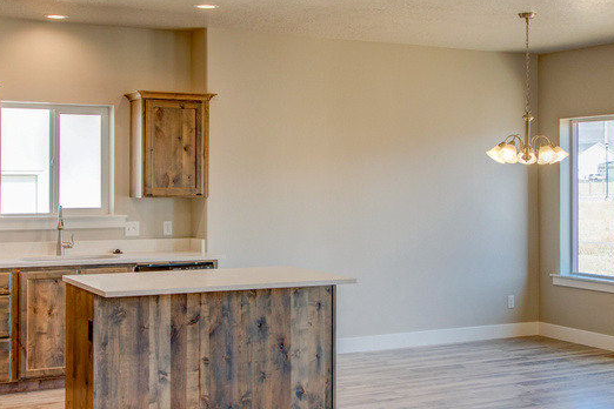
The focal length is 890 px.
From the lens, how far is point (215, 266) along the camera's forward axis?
6.53 m

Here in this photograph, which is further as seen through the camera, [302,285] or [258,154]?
[258,154]

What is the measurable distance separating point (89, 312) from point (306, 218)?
289cm

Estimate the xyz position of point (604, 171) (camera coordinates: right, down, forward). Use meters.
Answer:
(2.53, -0.28, 7.57)

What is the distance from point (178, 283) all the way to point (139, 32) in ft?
9.21

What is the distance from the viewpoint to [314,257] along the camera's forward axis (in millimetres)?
7202

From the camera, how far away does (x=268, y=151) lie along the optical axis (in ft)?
23.0

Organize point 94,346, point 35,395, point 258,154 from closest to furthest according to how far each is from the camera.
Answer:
point 94,346, point 35,395, point 258,154

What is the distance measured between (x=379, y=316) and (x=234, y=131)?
200 centimetres

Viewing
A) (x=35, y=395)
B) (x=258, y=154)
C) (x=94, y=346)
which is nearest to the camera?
(x=94, y=346)

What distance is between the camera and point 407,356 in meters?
7.11

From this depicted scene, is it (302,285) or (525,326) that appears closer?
(302,285)

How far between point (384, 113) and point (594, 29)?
69.9 inches

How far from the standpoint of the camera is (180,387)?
4.63 metres

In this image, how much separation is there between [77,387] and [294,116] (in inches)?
123

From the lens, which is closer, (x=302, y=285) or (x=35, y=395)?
(x=302, y=285)

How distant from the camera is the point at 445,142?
781cm

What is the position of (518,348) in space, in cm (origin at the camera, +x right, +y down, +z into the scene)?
(179, 123, 748)

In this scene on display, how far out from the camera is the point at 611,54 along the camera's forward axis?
7.41 meters

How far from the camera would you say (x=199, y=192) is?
262 inches

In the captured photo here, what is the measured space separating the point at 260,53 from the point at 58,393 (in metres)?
2.97

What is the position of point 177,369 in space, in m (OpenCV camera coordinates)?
(-0.68, 0.87, 4.62)

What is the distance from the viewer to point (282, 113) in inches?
278
